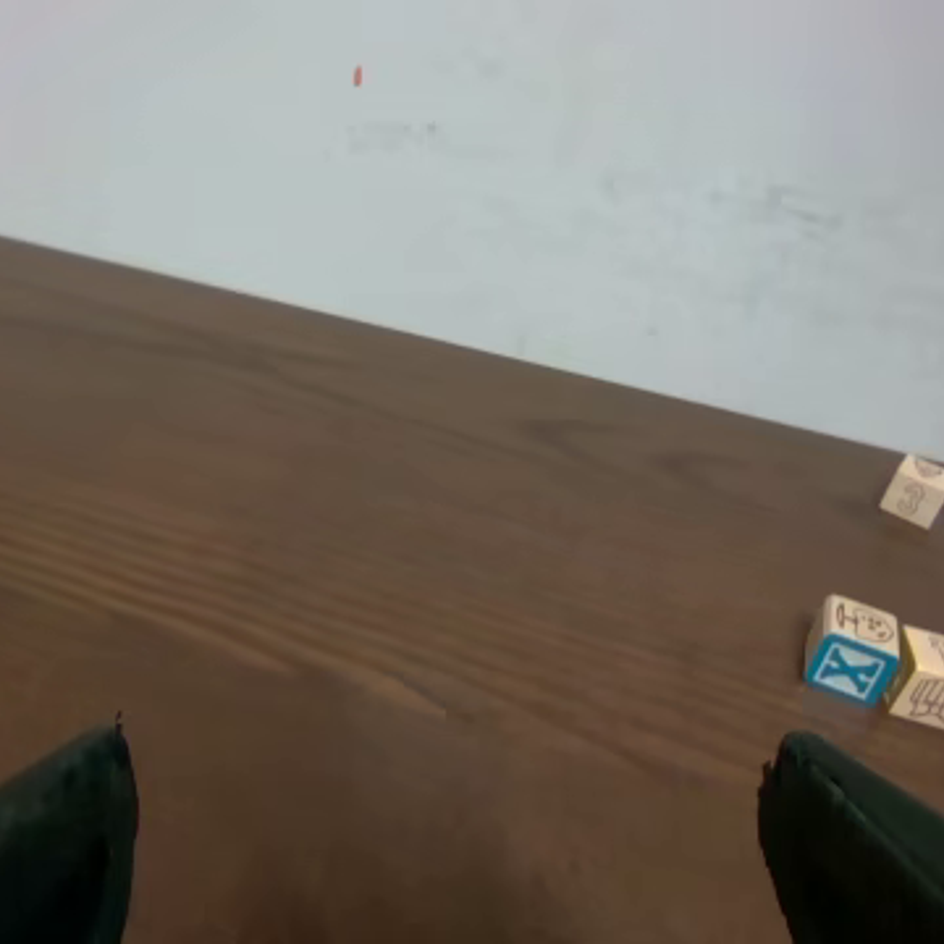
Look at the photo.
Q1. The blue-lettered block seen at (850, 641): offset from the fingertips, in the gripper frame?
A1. Move the gripper 0.168 m to the right, 0.148 m down and 0.219 m forward.

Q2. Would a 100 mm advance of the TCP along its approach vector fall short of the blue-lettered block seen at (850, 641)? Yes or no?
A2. yes

